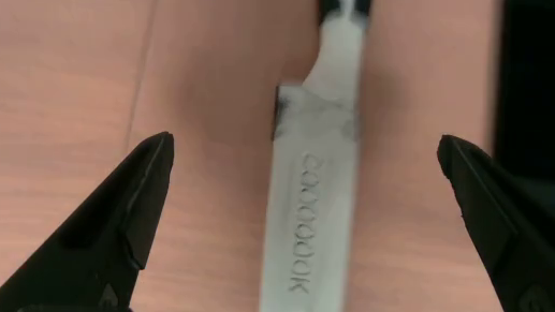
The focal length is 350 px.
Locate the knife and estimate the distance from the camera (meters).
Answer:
[317, 218], 0.195 meters

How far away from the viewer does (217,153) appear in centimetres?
21.1

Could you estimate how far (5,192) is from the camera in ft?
0.676

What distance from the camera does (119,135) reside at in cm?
21.2

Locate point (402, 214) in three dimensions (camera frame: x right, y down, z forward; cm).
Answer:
(7.5, 3.5, 21.0)

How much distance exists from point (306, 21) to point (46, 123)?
6.77 inches

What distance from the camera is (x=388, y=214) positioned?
0.210m

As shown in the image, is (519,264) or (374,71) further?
(374,71)

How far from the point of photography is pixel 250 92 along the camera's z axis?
217 millimetres

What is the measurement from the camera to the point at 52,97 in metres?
0.215

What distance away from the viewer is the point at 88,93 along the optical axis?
8.46 inches

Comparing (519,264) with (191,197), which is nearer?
(519,264)

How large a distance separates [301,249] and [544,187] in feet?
0.516

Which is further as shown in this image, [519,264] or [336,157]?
[336,157]

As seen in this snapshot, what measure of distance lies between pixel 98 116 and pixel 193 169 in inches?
2.65

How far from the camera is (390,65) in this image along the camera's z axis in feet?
0.724

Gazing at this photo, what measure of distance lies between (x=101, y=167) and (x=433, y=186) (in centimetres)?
20.0

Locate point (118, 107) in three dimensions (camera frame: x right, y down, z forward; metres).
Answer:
(-0.097, -0.030, 0.214)
